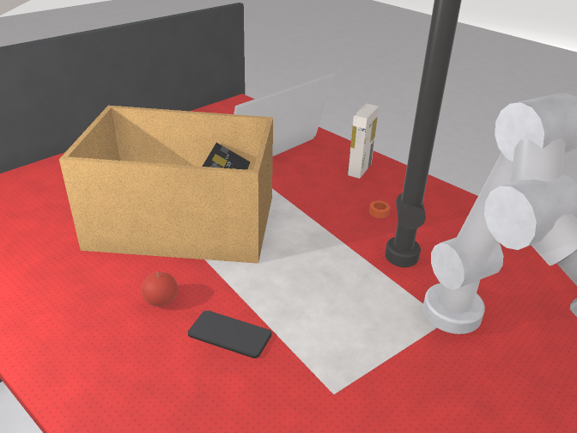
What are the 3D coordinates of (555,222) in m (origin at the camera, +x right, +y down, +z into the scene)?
(0.342, 0.007, 0.682)

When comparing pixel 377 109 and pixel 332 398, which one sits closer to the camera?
pixel 332 398

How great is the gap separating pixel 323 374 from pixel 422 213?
0.383 meters

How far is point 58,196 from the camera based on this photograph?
136.0 cm

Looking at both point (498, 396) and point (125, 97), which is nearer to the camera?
point (498, 396)

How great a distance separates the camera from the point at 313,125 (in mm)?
1611

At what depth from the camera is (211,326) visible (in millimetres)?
1002

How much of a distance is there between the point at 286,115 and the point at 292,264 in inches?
18.96

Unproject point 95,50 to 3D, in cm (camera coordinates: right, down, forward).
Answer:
(-51.2, -44.2, 148.3)

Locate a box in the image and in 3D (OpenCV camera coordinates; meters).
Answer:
[362, 140], at (0.193, -0.197, 1.412)

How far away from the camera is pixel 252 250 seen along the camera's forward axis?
45.21 inches

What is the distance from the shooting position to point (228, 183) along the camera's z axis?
3.479 ft

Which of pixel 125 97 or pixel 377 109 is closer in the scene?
pixel 377 109

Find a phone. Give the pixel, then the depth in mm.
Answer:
(230, 333), 989 mm

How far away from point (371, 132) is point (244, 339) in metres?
0.713

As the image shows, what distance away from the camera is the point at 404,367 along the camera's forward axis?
94.4 cm

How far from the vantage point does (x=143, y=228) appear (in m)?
1.141

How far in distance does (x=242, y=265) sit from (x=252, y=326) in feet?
0.618

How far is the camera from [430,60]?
931mm
